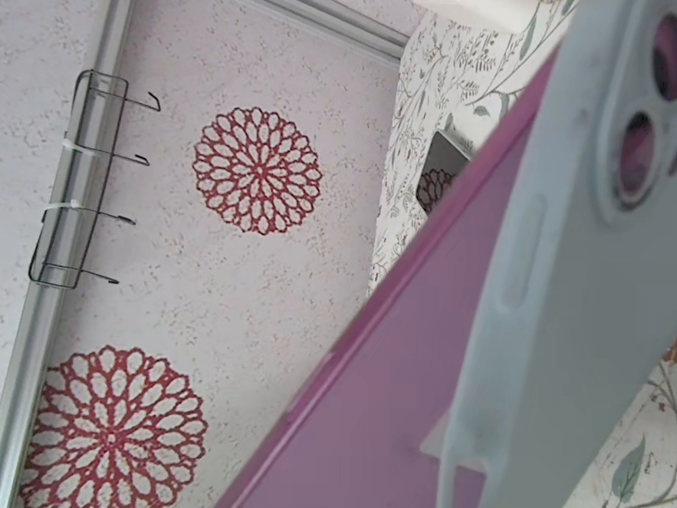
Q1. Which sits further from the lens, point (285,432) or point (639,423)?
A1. Point (639,423) is further away.

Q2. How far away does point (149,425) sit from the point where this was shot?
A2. About 71.2 cm.

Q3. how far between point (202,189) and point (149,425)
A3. I get 30.0 cm.

